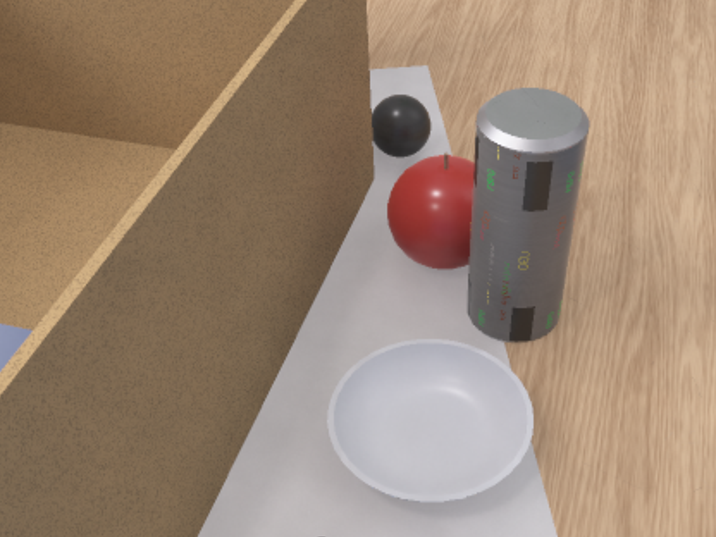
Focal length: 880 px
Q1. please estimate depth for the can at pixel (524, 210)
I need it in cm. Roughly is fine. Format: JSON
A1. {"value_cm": 42}

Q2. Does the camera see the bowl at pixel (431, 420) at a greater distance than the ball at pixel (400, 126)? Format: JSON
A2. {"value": false}

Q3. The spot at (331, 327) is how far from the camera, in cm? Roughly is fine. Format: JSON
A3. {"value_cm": 50}

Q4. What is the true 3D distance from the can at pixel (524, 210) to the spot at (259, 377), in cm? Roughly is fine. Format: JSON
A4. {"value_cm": 16}

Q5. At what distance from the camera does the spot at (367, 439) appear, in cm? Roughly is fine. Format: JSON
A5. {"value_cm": 43}

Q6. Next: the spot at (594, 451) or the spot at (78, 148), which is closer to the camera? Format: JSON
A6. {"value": "spot at (594, 451)"}

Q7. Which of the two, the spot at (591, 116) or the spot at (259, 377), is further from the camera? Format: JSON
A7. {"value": "spot at (591, 116)"}

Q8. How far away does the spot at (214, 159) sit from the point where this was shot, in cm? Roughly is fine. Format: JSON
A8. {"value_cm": 36}

